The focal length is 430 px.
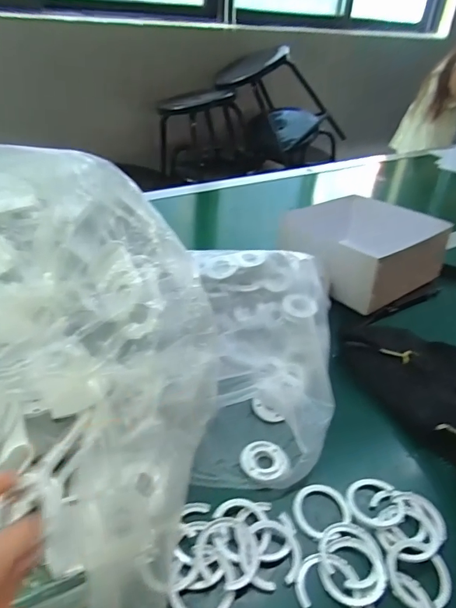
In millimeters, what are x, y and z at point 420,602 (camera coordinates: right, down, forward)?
(153, 236, 345)

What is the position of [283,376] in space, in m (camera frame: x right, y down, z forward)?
(0.066, 0.088, 0.523)

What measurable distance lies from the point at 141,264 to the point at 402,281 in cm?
43.0

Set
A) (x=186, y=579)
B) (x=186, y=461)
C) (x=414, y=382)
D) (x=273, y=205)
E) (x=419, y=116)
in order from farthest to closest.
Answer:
(x=419, y=116) → (x=273, y=205) → (x=414, y=382) → (x=186, y=461) → (x=186, y=579)

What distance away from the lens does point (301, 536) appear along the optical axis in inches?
15.14

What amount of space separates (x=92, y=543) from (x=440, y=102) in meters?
2.045

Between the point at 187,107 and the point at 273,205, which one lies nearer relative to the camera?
the point at 273,205

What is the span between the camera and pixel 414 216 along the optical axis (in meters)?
0.748

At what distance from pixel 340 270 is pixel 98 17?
65.27 inches

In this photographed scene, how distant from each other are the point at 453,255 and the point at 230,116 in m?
1.334

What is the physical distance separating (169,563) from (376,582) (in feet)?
0.550

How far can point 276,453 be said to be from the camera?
44.2 centimetres

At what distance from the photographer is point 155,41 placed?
2091 millimetres

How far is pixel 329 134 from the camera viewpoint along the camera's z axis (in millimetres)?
2042

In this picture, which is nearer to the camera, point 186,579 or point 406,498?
point 186,579

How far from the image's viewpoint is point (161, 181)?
1995mm

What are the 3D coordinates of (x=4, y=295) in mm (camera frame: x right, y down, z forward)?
(-197, -8, 385)

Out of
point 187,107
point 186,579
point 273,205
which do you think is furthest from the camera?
point 187,107

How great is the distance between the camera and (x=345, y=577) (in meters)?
0.359

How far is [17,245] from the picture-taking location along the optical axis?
0.474m

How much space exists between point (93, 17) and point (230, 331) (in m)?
1.716

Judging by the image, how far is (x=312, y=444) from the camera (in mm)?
423

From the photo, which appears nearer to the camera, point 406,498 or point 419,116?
point 406,498
